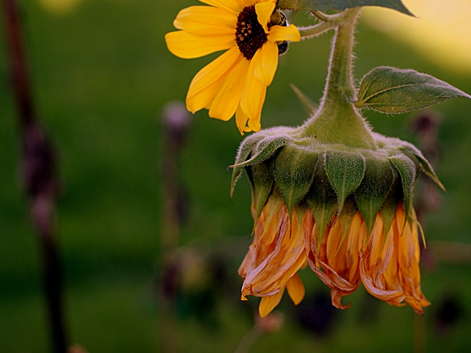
(1) Roughly how long would you say the flower disk florets at (249, 33) is? A rough figure will do.
Solution: About 1 in, I think.
(2) I'm curious how wide the drooping sunflower head at (332, 218) is. A rough figure will do.
Solution: Around 4 in, I'd say.
